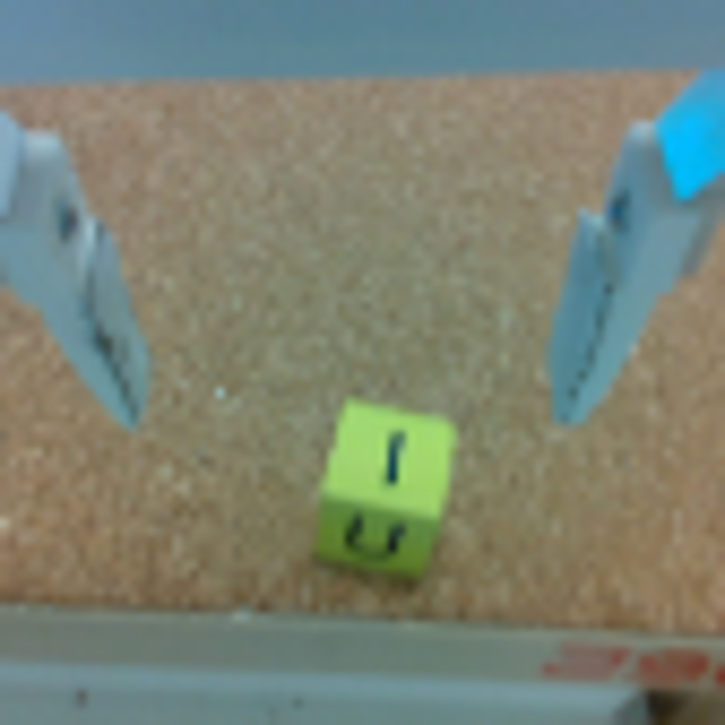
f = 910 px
Q: Estimate the depth separation of pixel (470, 90) relative to pixel (643, 366). (Unit: meters)
A: 0.108
Q: Estimate the camera's range to pixel (12, 340). (Unit: meters)
A: 0.310
Q: For this image, determine the depth of pixel (306, 202). (Unit: meters)
A: 0.377
Q: What's the depth to pixel (38, 392) (meters)?
A: 0.298
Q: Could you estimate how far pixel (617, 470) is from the camera (meters)?
A: 0.307
Q: Camera-to-pixel (263, 470) range (meters)?
A: 0.289
Q: I need the actual distance from pixel (38, 392) to pixel (306, 202), not the on-screen one. (Unit: meters)
A: 0.137
Q: How far do you reckon pixel (643, 366) is from pixel (470, 90) (meters)?
A: 0.181
